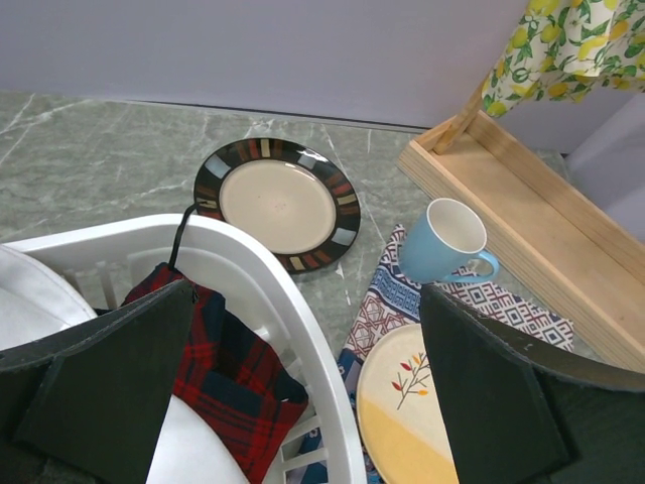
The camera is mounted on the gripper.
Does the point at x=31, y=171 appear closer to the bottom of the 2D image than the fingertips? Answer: no
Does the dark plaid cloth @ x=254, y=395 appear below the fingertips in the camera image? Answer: yes
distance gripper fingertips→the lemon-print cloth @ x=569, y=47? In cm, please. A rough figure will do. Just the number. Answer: 44
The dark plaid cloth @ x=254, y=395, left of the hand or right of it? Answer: left
